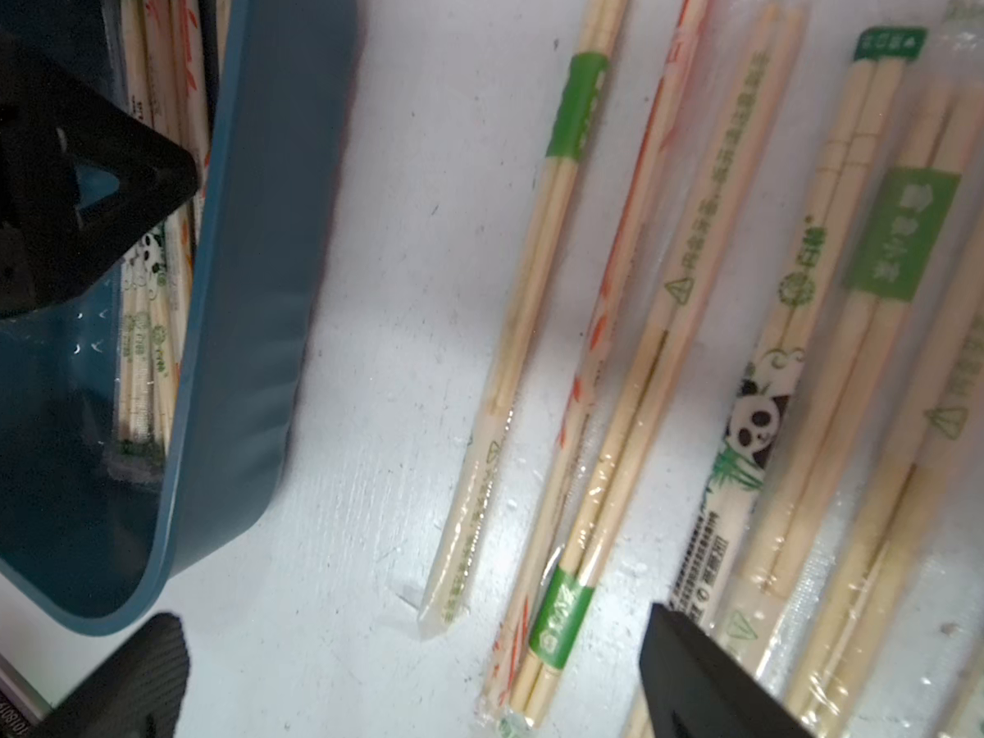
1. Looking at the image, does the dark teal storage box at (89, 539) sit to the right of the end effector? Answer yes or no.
no
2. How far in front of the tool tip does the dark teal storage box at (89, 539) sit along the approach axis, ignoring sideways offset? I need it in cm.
9.5 centimeters
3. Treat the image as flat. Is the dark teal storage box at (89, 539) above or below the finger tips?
above
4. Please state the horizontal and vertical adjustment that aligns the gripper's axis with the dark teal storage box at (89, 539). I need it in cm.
13.2 centimeters left and 7.7 centimeters down
